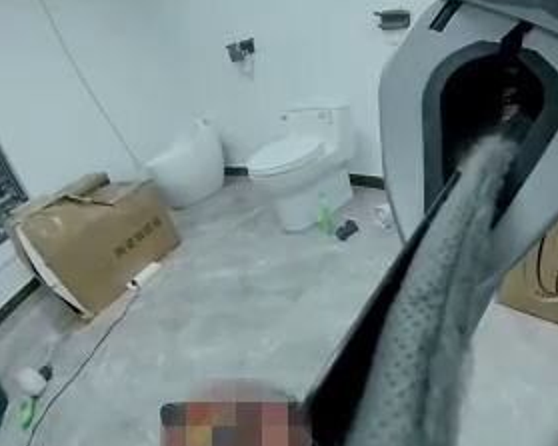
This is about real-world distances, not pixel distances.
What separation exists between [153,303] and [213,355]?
0.619 metres

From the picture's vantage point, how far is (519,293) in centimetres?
95.2

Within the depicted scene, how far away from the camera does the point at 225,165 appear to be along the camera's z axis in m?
3.191

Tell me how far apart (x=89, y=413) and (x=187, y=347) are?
0.529 meters

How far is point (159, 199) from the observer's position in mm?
2019

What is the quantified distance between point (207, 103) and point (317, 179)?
5.273 ft

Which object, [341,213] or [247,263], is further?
[341,213]

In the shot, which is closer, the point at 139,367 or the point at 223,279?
the point at 139,367

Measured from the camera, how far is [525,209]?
0.263ft

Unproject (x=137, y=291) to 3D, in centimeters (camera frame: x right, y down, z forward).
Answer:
(-85.8, 36.2, 177.3)

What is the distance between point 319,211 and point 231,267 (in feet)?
2.086

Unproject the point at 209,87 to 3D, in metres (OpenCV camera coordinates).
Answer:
(-0.628, -1.209, 2.796)

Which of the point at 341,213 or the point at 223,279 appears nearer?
the point at 223,279

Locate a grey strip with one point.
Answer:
(419, 363)

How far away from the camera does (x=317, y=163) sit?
1.765 meters

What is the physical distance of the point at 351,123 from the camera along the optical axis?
1924 mm

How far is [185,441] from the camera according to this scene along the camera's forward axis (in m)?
0.450

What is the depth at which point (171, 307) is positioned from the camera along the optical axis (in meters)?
1.545
